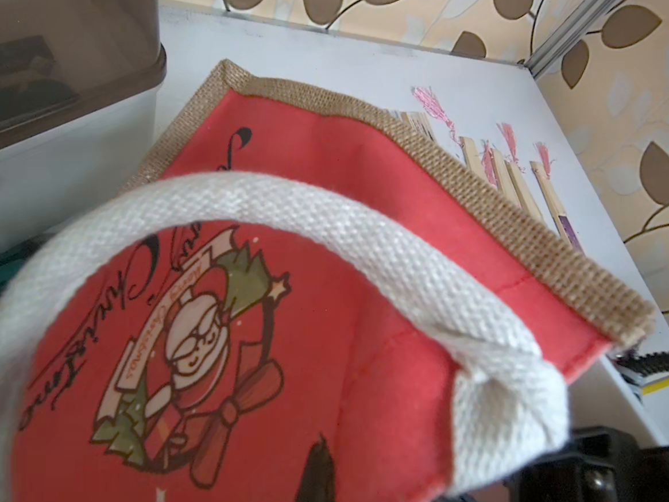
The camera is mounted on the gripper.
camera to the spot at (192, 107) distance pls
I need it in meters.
0.176
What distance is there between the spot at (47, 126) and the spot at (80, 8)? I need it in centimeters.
7.0
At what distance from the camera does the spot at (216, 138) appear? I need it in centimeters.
16.7
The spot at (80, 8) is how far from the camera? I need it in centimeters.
20.2
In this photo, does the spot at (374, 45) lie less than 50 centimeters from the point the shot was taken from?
No.
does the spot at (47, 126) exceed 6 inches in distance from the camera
Yes.
